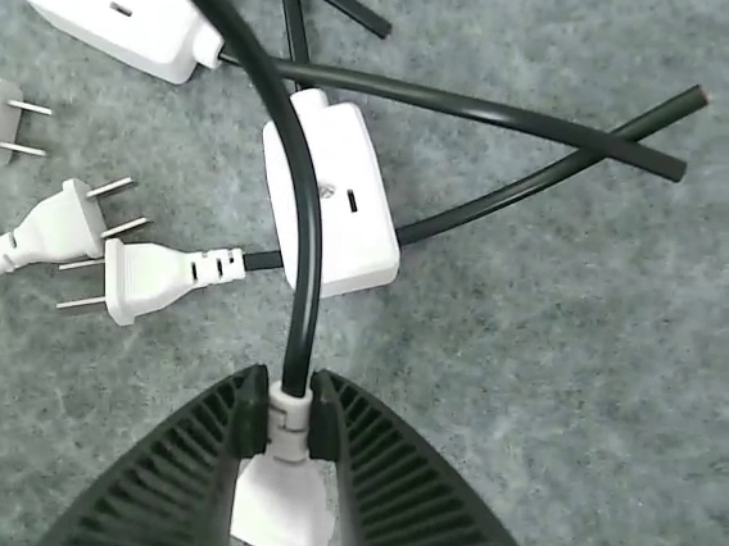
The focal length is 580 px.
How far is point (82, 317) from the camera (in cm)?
17.7
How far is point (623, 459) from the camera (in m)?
0.17
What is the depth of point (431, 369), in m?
0.17
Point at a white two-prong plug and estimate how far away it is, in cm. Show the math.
Pixel: (148, 277)
Edges: (149, 311), (154, 244)
Size in the image = √((154 − 149)² + (311 − 244)²) = 67 px
Actual size ≈ 2.0 cm
Depth = focal length × actual size / size in the image = 580 × 2.0 / 67 = 17.3 cm
